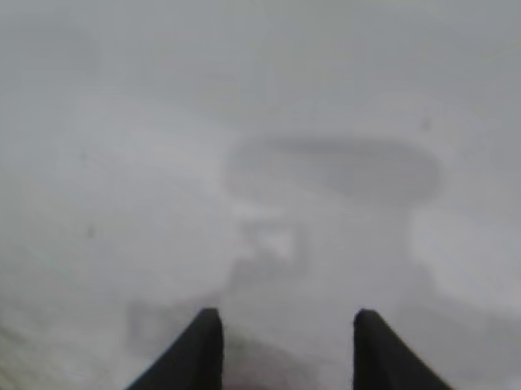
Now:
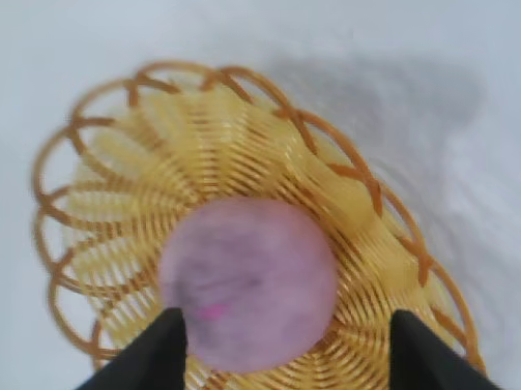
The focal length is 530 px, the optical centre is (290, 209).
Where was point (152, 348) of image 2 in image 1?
on the gripper
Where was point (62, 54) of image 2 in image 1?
out of view
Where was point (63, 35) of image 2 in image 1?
out of view
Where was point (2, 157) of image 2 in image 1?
out of view
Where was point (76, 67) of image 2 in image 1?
out of view
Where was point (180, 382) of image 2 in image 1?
on the gripper
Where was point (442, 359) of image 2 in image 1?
on the gripper
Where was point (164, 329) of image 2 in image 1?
on the gripper
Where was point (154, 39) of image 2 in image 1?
out of view
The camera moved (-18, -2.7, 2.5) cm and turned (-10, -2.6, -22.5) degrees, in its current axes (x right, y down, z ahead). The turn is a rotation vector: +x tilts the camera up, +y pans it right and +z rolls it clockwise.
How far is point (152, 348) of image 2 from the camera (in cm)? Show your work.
Match in image 1: it moves with the camera, so can't triangulate
Estimated depth ≈ 9.9 cm
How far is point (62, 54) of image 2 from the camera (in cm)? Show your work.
Match in image 1: out of view, so can't triangulate
Estimated depth ≈ 22.5 cm
